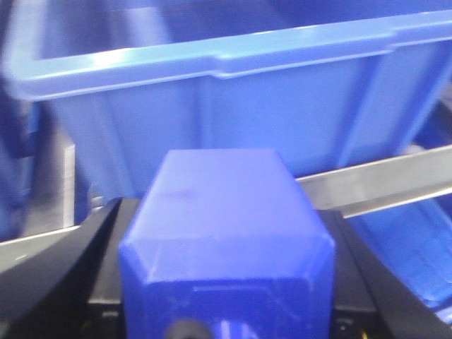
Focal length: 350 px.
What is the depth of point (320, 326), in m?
0.073
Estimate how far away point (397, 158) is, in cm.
36.8
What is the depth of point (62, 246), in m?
0.085
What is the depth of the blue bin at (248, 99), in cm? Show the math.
Actual size ≈ 32.7 cm
Endpoints: (20, 99), (435, 99)
Apparent size = 435 - 20 = 415 px
Distance from the camera = focal length * actual size / apparent size = 350 * 32.7 / 415 = 27.6 cm
